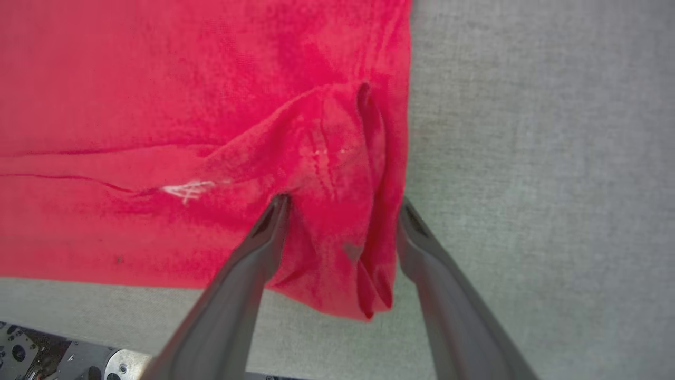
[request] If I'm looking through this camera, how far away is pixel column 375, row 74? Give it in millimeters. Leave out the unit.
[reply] 97
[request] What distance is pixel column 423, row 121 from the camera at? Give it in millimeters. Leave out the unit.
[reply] 100
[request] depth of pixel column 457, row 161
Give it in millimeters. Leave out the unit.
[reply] 101
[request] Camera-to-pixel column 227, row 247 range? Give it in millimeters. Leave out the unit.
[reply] 108
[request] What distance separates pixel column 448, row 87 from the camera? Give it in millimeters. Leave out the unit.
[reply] 99
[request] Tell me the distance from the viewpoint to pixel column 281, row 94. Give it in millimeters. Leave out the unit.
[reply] 101
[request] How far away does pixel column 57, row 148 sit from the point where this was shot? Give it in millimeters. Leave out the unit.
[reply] 112
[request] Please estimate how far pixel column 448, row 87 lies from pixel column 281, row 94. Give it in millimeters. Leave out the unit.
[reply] 65
